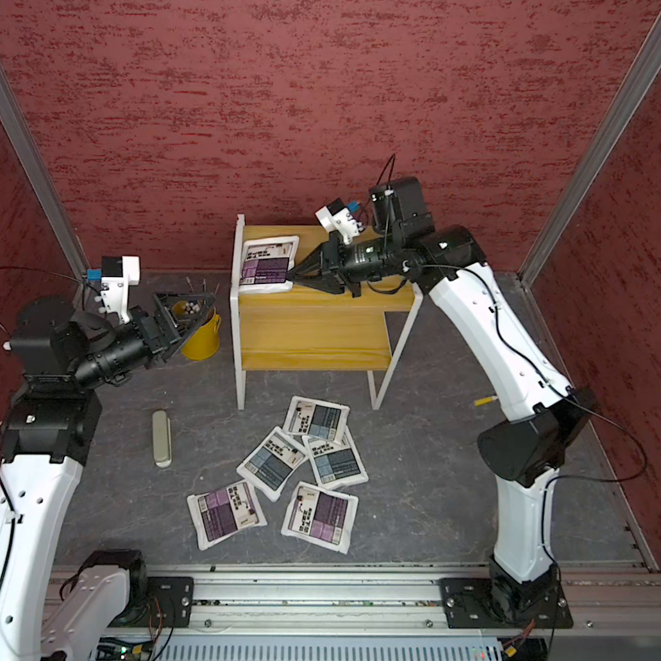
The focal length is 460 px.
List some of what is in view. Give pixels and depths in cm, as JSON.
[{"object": "beige rectangular case", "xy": [163, 429], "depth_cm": 91.2}]
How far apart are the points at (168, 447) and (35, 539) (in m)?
0.491
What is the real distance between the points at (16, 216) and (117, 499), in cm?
61.2
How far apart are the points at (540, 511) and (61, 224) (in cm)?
111.6
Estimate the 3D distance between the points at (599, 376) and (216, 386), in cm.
83.1
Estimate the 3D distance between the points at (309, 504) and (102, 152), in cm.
83.9
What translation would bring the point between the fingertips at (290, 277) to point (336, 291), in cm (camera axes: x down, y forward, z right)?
2.3, -3.6, 6.9
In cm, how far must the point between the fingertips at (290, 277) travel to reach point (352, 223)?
12.7
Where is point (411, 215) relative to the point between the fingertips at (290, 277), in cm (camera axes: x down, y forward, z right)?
-7.0, -13.0, 15.6
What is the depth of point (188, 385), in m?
1.016
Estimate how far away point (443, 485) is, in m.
0.879
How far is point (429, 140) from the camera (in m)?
0.977
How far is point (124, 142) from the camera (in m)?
0.980
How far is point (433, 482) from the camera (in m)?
0.888
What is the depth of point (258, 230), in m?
0.848
